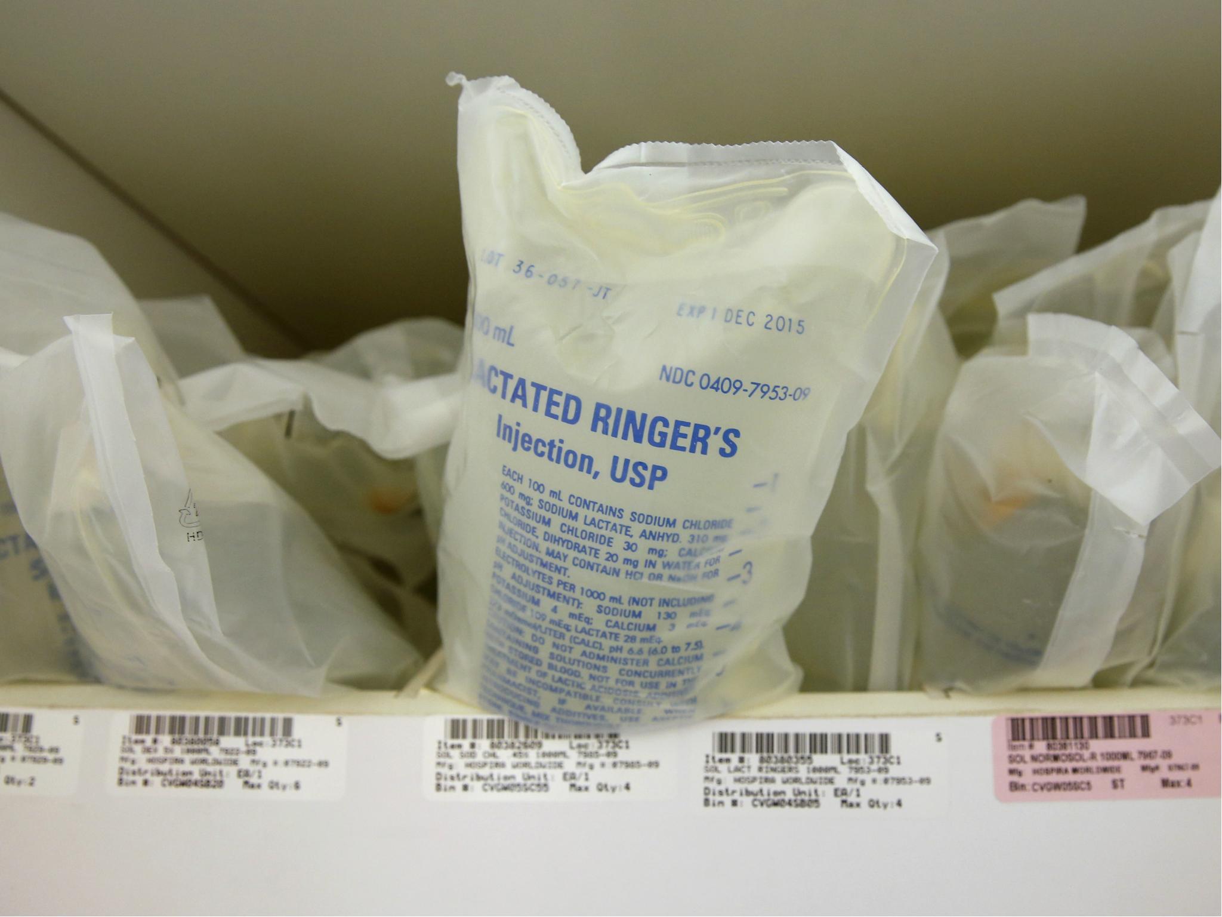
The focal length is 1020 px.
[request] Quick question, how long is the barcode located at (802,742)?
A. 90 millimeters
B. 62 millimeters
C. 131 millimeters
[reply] B
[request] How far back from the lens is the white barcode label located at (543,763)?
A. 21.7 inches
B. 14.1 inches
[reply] B
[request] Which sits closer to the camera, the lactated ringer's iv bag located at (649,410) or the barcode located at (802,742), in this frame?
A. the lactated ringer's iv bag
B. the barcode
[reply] A
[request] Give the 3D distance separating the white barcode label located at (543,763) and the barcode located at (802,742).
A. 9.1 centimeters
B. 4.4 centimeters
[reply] A
